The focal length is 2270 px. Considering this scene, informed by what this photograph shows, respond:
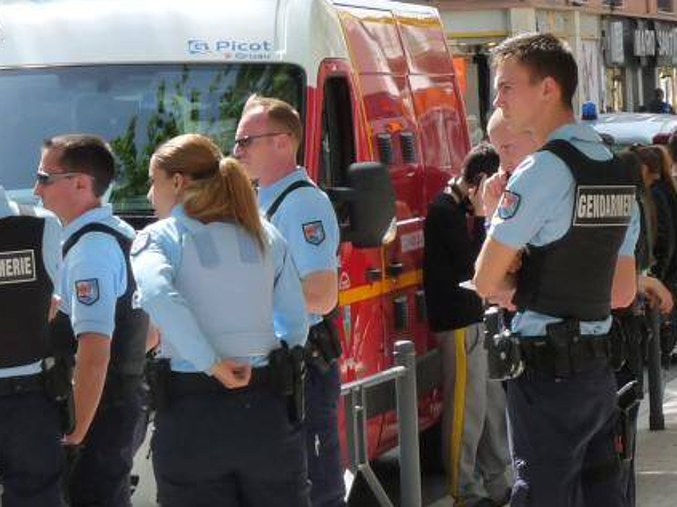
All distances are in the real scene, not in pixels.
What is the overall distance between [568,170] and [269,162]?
143 cm

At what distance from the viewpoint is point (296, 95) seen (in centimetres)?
1087

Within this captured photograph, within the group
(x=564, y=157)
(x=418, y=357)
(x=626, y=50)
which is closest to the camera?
(x=564, y=157)

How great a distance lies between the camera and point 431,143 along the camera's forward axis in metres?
13.1

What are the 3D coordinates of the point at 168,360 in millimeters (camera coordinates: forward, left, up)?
(6765, 506, -320)

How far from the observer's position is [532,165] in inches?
258

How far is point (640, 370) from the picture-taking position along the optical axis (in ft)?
23.4

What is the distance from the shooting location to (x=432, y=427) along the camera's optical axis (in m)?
13.2

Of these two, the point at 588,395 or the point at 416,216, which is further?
the point at 416,216

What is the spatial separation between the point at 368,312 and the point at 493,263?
4690mm

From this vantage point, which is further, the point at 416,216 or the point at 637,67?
the point at 637,67

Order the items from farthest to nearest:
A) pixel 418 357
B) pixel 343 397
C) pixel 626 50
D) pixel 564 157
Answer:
1. pixel 626 50
2. pixel 418 357
3. pixel 343 397
4. pixel 564 157

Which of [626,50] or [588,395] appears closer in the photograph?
[588,395]

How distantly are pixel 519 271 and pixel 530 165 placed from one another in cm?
33

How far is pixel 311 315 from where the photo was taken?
301 inches

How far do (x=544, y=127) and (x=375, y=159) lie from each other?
4894mm

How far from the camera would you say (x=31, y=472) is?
665 centimetres

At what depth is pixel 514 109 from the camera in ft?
22.0

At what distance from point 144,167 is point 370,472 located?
6.01 feet

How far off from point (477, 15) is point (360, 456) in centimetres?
3028

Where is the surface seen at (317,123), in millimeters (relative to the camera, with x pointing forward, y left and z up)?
(10903, 100, 621)

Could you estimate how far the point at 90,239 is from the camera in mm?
6941

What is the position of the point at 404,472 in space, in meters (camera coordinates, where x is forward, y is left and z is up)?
(10.07, -0.29, -0.97)
